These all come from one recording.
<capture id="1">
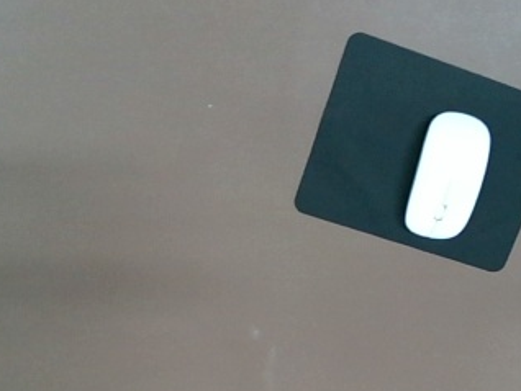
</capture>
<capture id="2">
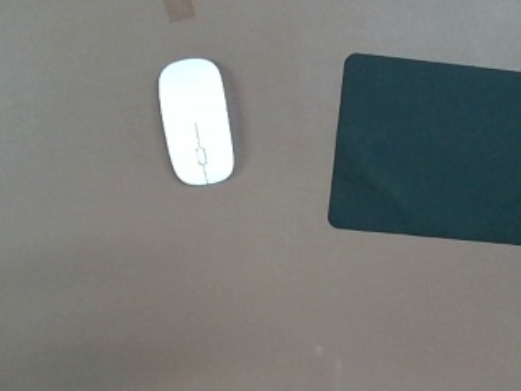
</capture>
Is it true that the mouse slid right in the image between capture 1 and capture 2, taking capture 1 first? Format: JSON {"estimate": "no"}
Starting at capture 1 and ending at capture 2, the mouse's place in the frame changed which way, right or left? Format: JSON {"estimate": "left"}
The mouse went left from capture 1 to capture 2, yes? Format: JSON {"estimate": "yes"}
